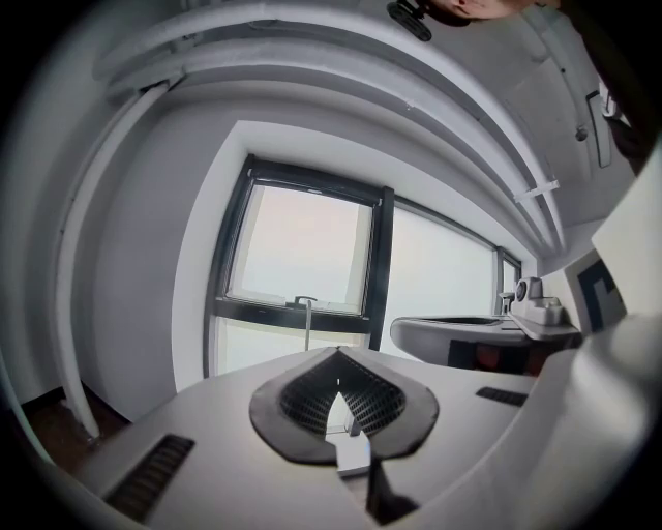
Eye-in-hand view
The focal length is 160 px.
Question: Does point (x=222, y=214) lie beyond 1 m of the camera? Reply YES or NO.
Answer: NO

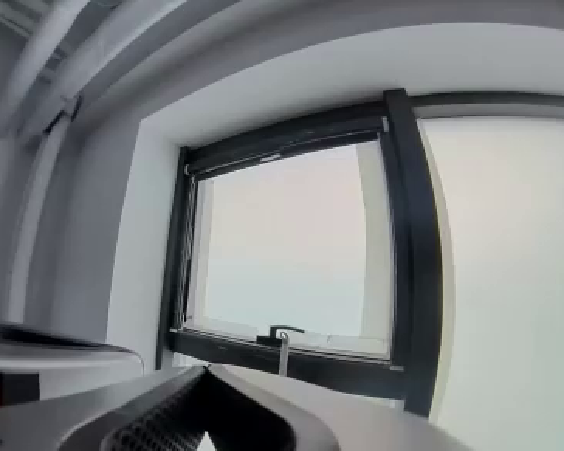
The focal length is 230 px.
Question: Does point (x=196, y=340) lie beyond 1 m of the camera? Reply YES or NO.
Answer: NO

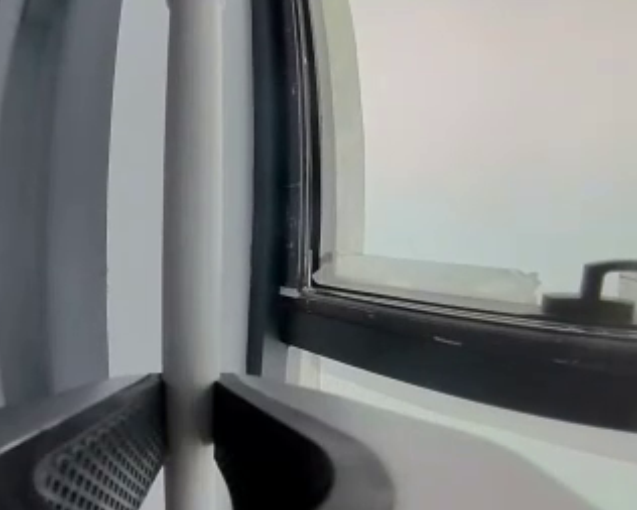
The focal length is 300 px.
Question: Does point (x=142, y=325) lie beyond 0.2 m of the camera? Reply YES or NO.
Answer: YES

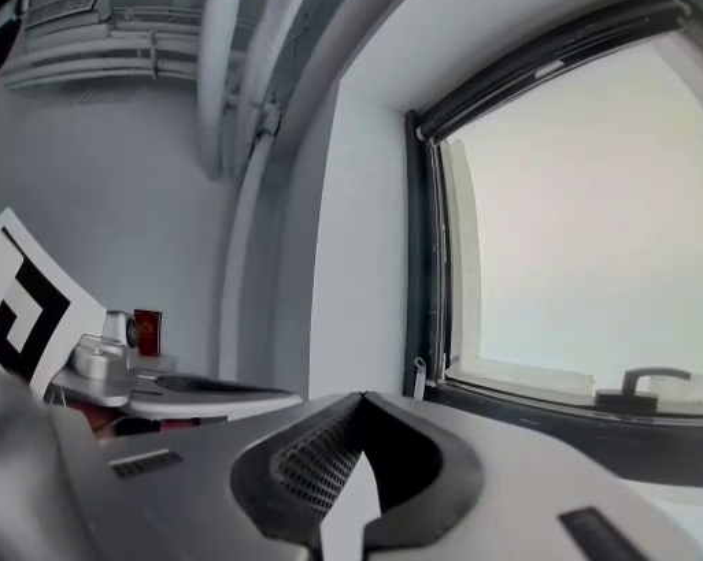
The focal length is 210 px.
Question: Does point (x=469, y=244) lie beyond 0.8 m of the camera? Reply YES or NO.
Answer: NO

